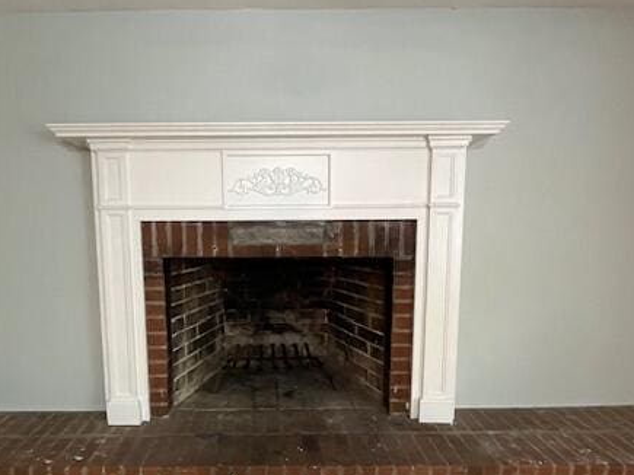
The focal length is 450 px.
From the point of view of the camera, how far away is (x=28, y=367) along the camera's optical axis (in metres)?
1.99

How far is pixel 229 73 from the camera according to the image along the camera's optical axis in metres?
2.01

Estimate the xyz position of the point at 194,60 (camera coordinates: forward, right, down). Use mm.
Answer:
(1994, -544, -774)

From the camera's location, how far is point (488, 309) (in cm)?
220

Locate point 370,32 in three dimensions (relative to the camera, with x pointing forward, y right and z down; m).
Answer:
(2.07, 0.23, -0.89)

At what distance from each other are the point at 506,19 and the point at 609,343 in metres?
1.56

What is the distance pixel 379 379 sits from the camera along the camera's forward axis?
225 centimetres

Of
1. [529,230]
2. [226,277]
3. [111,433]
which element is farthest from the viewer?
[226,277]

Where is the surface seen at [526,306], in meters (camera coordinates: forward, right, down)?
(2.21, 0.97, 0.33)

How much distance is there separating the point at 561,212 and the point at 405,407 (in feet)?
3.73

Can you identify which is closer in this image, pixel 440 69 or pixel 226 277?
pixel 440 69

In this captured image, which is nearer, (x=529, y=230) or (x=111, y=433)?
(x=111, y=433)

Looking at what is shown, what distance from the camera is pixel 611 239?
2220 mm

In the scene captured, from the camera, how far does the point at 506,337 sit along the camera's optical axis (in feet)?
7.26

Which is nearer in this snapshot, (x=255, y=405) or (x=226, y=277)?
(x=255, y=405)

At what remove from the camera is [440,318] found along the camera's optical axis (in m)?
2.04

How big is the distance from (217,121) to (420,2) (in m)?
0.99

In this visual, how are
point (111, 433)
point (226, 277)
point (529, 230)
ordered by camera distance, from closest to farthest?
point (111, 433) < point (529, 230) < point (226, 277)

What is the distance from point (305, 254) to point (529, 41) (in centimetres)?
136

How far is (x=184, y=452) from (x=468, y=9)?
7.26 ft

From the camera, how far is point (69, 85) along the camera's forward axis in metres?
1.95

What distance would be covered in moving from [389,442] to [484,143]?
1358 mm

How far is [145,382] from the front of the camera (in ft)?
6.38
